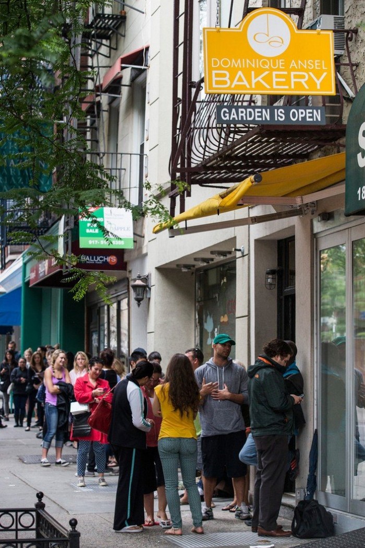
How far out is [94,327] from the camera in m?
24.1

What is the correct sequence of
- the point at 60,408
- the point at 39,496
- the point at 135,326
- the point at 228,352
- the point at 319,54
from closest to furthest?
the point at 39,496
the point at 319,54
the point at 228,352
the point at 60,408
the point at 135,326

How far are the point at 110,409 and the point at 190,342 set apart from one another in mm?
6664

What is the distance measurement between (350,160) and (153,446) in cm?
416

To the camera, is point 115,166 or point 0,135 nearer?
point 0,135

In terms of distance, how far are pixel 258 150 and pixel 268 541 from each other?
3965 mm

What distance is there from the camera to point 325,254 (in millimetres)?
10016

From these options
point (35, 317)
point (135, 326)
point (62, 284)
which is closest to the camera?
point (135, 326)

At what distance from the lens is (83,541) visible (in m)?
8.78

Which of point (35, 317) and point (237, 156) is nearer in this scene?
point (237, 156)

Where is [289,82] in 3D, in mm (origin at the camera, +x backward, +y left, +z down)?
(-8438, -1009, -1803)

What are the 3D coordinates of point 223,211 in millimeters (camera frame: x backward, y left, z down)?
(-9281, -424, -643)

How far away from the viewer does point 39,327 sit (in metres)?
29.4

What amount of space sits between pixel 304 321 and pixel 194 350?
177 cm

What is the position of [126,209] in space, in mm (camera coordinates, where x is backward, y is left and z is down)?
(-7281, 456, -526)

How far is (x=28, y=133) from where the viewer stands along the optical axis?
22.8 feet

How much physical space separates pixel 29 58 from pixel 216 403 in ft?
19.4

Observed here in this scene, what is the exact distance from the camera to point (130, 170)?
18.7 metres

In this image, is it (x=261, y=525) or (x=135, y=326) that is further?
(x=135, y=326)

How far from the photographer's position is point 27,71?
5797 millimetres

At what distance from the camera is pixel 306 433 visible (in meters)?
9.95

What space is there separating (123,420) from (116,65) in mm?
10768

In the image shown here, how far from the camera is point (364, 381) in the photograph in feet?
29.6
